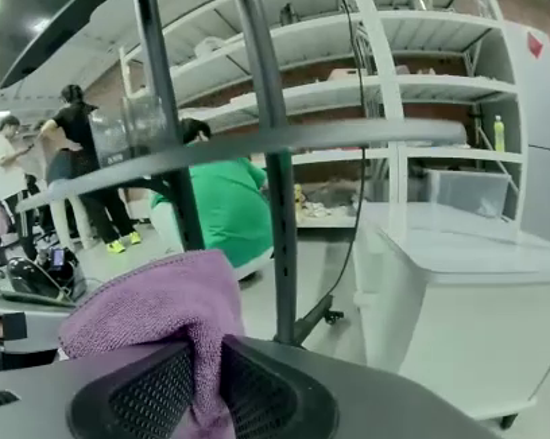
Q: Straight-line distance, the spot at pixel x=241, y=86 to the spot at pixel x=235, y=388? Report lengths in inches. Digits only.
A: 88
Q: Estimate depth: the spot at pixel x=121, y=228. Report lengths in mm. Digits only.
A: 1665
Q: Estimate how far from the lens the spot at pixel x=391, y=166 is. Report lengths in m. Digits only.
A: 1.20
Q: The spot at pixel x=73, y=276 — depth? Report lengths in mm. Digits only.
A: 838
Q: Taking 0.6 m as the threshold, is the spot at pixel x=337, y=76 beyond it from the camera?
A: yes
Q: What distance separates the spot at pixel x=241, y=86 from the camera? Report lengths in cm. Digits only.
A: 182
